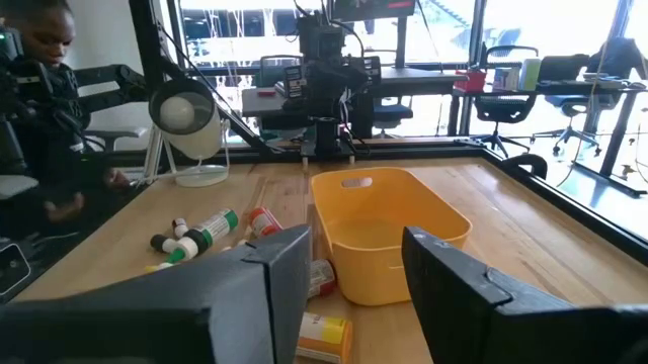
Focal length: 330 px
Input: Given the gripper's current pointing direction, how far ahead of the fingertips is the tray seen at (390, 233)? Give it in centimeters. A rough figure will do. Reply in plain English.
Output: Moving straight along its axis, the tool tip reaches the level of the tray seen at (390, 233) after 31 centimeters.
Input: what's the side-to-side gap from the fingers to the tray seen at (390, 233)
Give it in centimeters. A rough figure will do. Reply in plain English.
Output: To line the gripper up with the tray seen at (390, 233), it needs to move 7 centimeters right.
